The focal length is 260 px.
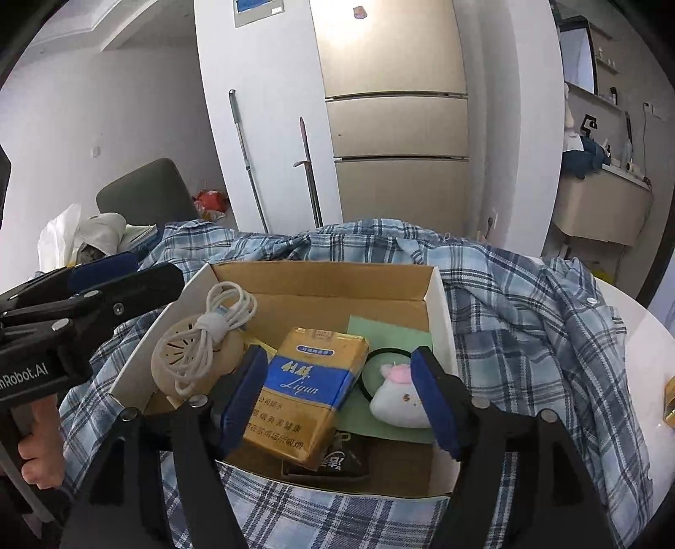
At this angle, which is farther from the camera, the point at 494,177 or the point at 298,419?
the point at 494,177

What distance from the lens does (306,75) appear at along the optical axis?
1.097 m

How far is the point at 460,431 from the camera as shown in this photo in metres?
0.062

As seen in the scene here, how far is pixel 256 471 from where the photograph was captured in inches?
5.08

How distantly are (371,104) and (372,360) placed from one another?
3.009 ft

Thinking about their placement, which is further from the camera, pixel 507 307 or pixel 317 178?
pixel 317 178

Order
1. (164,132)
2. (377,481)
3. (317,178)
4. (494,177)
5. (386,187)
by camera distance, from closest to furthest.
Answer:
(377,481), (386,187), (494,177), (317,178), (164,132)

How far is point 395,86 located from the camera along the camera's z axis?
703mm

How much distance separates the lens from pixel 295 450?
0.343 ft

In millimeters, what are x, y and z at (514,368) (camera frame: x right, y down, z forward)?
(138, 67, 159)

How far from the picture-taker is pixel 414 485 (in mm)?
113

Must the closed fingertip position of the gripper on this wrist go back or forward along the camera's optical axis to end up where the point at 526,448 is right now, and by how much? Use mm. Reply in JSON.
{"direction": "back", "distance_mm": 76}

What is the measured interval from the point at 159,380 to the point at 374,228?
0.262 metres

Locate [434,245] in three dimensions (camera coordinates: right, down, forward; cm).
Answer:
(10.8, -4.0, 27.1)

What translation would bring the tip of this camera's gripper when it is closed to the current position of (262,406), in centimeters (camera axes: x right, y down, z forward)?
(-4.3, 3.4, 0.2)

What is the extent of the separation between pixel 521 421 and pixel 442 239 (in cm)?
24.3

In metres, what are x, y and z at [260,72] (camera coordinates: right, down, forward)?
(-0.445, -1.235, 1.106)

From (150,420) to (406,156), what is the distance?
1.013 meters

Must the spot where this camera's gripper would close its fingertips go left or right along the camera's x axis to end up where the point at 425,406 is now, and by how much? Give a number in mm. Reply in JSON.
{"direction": "right", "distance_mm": 34}

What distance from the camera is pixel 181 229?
0.373 metres

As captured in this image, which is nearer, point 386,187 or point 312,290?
point 312,290

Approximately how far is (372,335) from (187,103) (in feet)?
11.459

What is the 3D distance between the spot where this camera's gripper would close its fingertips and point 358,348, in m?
0.028

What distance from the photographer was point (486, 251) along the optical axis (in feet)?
0.768

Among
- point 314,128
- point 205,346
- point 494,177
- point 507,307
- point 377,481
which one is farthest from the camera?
point 314,128

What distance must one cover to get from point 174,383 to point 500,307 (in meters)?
0.272

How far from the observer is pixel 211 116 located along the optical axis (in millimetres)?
1323
